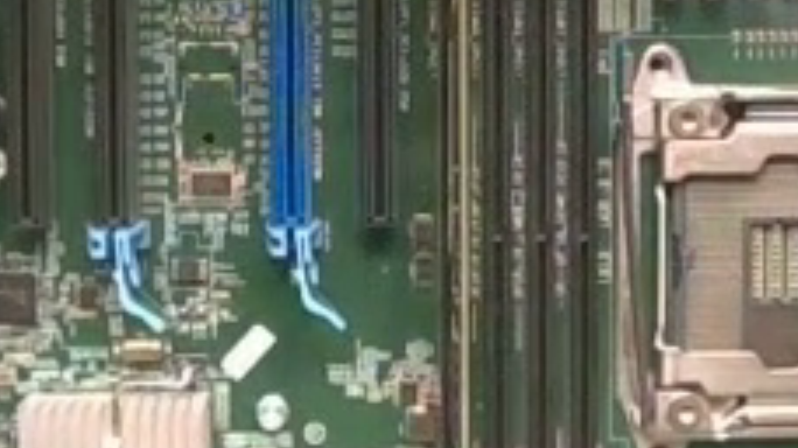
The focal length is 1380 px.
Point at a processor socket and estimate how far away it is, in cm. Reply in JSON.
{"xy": [778, 222], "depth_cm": 33.2}
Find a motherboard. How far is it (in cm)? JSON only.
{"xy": [544, 78], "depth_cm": 32.9}
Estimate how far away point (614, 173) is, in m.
0.332
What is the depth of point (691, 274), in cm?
33.1
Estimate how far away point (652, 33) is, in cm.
33.2
